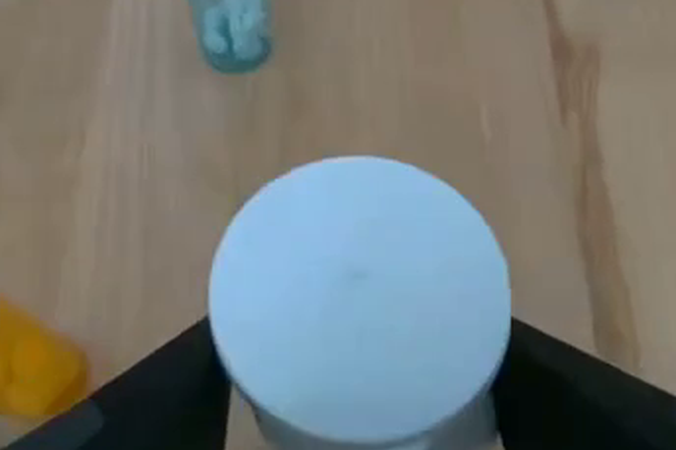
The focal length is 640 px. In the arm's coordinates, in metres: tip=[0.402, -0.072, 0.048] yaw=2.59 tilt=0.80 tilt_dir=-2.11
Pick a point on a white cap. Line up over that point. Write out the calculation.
White cap: at (360, 301)
Where the gripper would land: (354, 352)
Error right in the image ≈ -0.001 m
Error up in the image ≈ -0.003 m
Image right, in the arm's axes = (cos(yaw), sin(yaw)) = (cos(2.59), sin(2.59)) = (-0.852, 0.524)
Image up, in the arm's axes = (-sin(yaw), cos(yaw)) = (-0.524, -0.852)
Move = error right × image right + error up × image up = -0.001 × (-0.852, 0.524) + (-0.003) × (-0.524, -0.852) = (0.002, 0.002) m
New position = tip + move = (0.402, -0.072) + (0.002, 0.002) = (0.404, -0.070) m
Length of the move = √(0.002² + 0.002²) = 0.003 m
Lined up to begin with (within 0.02 m)? 0.003 < 0.02, so yes
